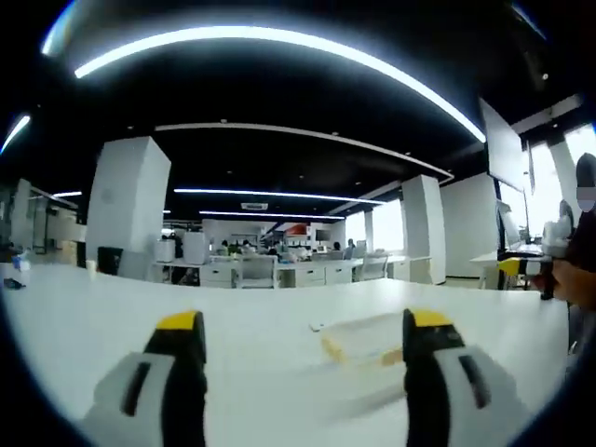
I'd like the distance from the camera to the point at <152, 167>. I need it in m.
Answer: 2.38 meters.
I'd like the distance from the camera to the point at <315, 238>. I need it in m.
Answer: 5.39 meters.
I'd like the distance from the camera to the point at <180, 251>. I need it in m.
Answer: 2.38 meters.
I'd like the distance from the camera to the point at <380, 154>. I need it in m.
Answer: 3.53 meters.
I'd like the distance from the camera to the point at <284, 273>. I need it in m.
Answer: 2.87 meters.
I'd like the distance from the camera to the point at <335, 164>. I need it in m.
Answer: 4.01 meters.
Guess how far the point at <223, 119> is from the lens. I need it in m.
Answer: 2.23 meters.
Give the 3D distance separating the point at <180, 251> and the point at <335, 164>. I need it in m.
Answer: 3.38 meters.
